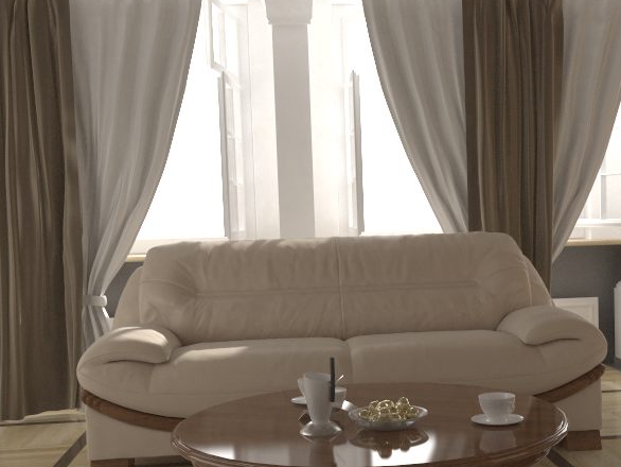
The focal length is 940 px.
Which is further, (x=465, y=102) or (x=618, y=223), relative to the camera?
(x=618, y=223)

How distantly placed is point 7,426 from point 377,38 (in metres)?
2.74

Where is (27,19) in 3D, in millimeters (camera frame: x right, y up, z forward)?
(-1425, 1077, 4974)

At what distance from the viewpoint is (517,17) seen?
16.5 feet

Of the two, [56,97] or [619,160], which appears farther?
[619,160]

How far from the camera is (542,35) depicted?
502 centimetres

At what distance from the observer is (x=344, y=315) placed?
13.8 feet

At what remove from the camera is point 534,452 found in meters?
2.35

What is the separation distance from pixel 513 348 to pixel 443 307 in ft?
1.76

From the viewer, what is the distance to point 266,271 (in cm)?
430

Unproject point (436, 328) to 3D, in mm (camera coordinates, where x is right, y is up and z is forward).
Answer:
(572, -432, 4237)

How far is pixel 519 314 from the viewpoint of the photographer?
4042 millimetres

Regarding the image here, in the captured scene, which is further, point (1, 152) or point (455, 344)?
point (1, 152)

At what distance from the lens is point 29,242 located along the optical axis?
495 centimetres

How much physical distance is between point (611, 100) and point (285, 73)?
183 centimetres

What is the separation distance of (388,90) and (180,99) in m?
1.10

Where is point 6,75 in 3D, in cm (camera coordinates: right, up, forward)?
(-151, 78, 492)

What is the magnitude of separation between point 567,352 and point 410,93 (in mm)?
1927

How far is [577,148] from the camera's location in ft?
16.7

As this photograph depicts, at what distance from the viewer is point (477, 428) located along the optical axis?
256 centimetres

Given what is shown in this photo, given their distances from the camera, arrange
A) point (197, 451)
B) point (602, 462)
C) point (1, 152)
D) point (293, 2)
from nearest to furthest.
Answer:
point (197, 451) → point (602, 462) → point (1, 152) → point (293, 2)

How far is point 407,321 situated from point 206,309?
90 cm

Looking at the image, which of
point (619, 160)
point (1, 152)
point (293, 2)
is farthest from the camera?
point (619, 160)
